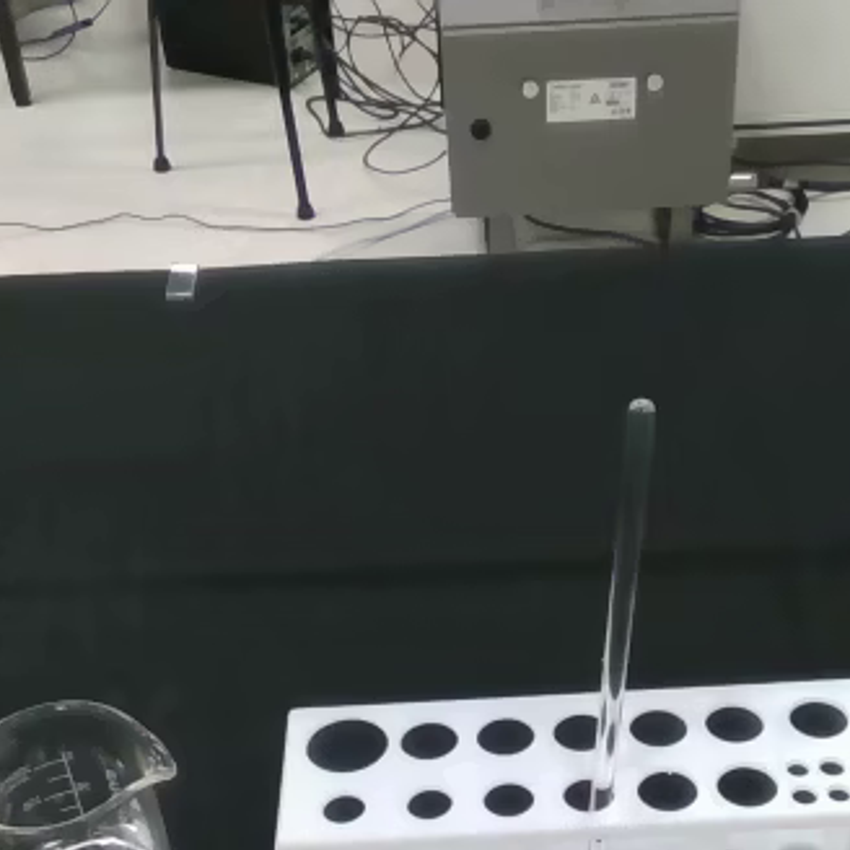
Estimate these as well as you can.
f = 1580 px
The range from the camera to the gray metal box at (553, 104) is 2414 mm.
